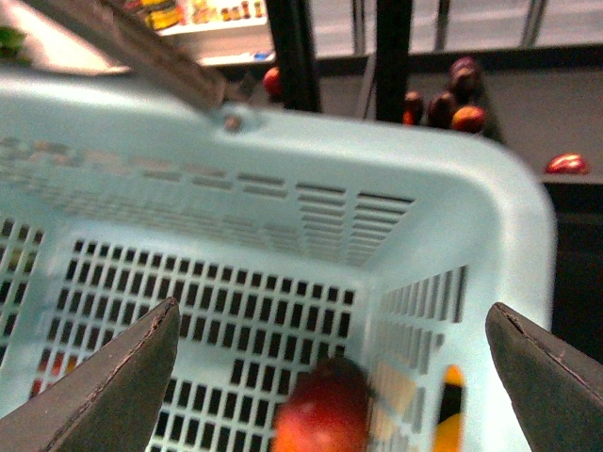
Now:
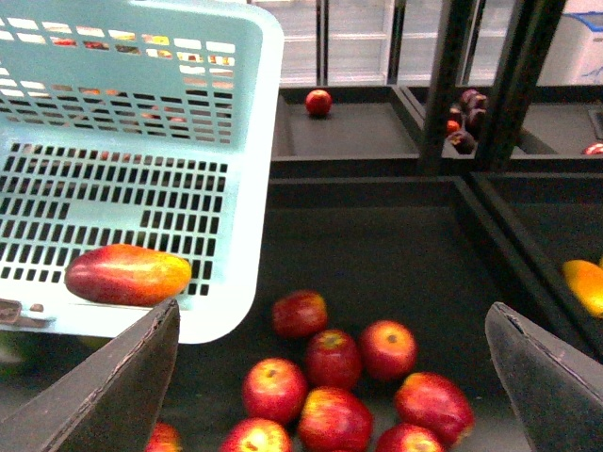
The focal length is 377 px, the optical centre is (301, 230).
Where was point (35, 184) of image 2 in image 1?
[100, 300]
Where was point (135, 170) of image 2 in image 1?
[223, 289]
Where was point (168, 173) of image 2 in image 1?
[268, 299]
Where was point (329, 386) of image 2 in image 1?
out of view
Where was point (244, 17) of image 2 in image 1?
[453, 166]
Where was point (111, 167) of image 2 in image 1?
[193, 283]
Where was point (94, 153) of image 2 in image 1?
[171, 260]
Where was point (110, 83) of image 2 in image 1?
[186, 205]
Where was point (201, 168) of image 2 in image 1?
[314, 291]
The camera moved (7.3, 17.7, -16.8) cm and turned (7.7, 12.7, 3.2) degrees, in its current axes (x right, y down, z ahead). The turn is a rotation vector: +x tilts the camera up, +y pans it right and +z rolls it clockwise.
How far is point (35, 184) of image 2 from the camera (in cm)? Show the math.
Same point in image 1: (100, 300)
Lens distortion: small
Without the rotation = (100, 300) rotated by (-7.7, -12.7, -3.2) degrees = (-29, 387)
Parallax in y = 387 - 184 = 203 px
Pixels from centre = 387 - 230 = 157 px
Depth = (focal length · move down - pixels from centre · move ahead) / parallax = (377 · 17.7 - 157 · (-16.8)) / 203 = (6672.9 - (-2637.6)) / 203 = 9310.5 / 203 = 45.9 cm
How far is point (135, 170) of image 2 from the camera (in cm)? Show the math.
Same point in image 1: (223, 289)
Lens distortion: small
Without the rotation = (223, 289) rotated by (-7.7, -12.7, -3.2) degrees = (131, 356)
Parallax in y = 356 - 170 = 186 px
Pixels from centre = 356 - 230 = 126 px
Depth = (focal length · move down - pixels from centre · move ahead) / parallax = (377 · 17.7 - 126 · (-16.8)) / 186 = (6672.9 - (-2116.8)) / 186 = 8789.7 / 186 = 47.3 cm
